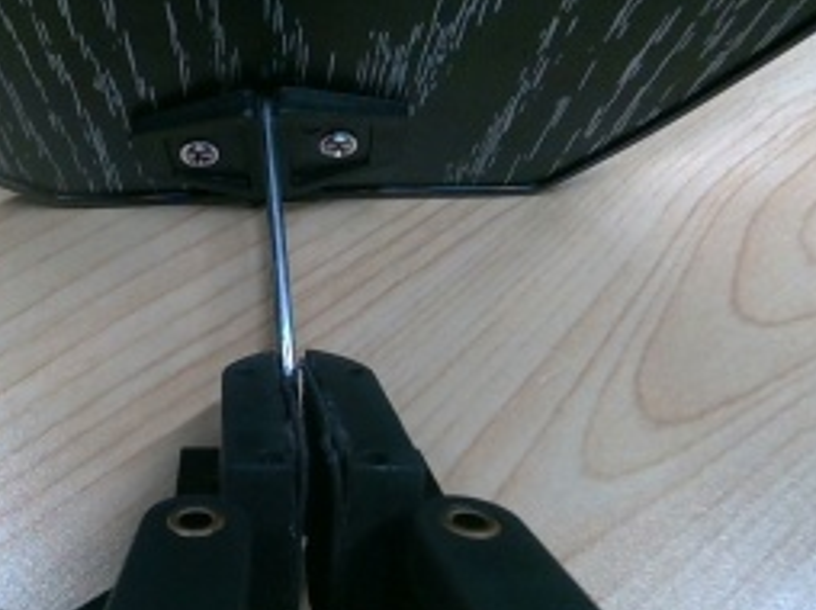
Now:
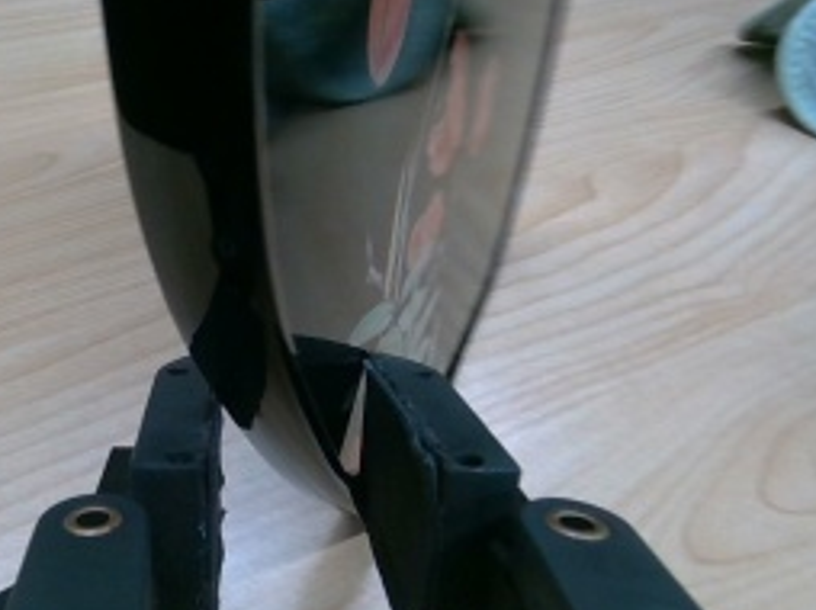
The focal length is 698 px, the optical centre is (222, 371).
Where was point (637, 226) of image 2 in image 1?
out of view
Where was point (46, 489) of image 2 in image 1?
out of view
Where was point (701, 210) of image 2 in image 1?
out of view
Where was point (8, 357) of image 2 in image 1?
out of view
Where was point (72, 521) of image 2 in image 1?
on the gripper
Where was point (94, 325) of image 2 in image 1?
out of view
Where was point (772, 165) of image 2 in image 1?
out of view
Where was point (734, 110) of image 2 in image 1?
out of view
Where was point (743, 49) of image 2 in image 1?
out of view
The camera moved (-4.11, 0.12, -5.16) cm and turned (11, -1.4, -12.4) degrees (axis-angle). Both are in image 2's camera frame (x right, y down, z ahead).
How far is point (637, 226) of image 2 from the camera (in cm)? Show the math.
Match in image 1: out of view, so can't triangulate
Depth by eye ≈ 24.4 cm
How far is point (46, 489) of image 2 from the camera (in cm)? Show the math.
Match in image 1: out of view, so can't triangulate
Depth by eye ≈ 16.1 cm
